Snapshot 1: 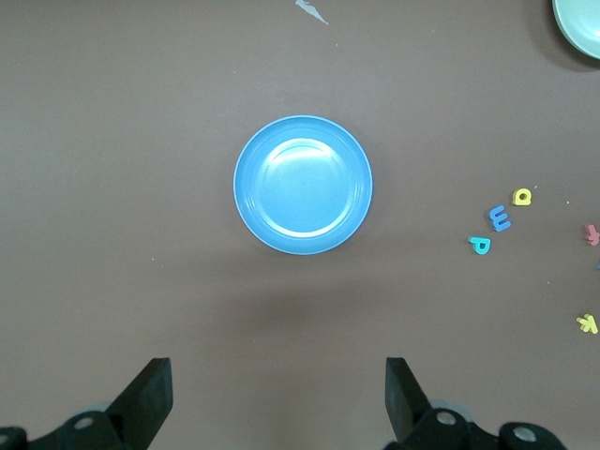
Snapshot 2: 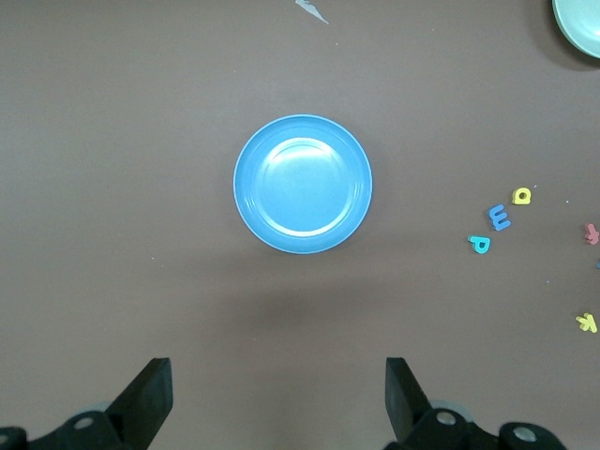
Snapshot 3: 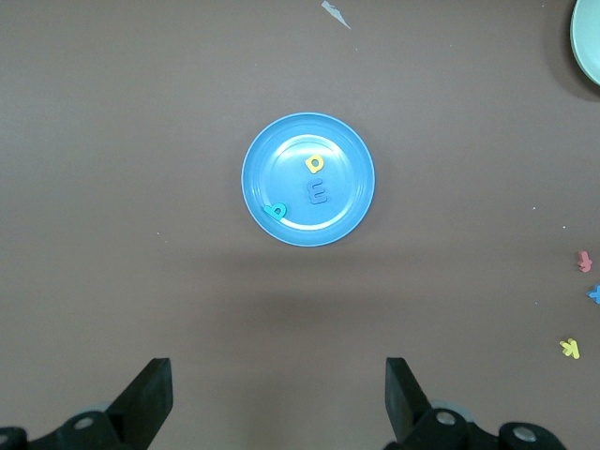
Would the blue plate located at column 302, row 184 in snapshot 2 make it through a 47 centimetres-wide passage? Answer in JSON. {"estimate": true}
